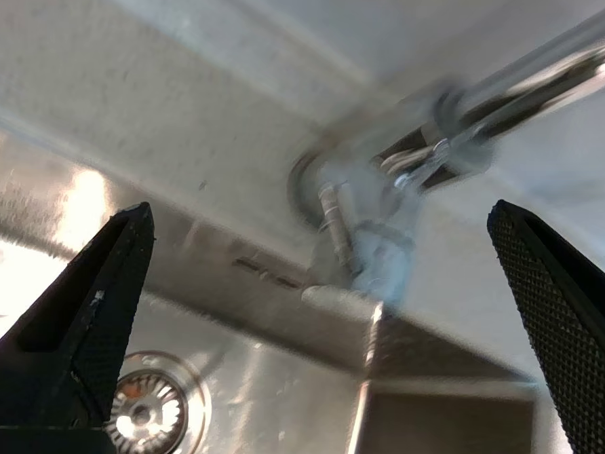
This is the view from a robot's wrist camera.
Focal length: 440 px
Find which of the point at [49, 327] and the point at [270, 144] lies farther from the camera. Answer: the point at [270, 144]
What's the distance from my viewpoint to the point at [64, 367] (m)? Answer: 0.070 m
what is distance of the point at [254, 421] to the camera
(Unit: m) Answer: 0.441 m
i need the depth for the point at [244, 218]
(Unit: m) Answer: 0.245 m
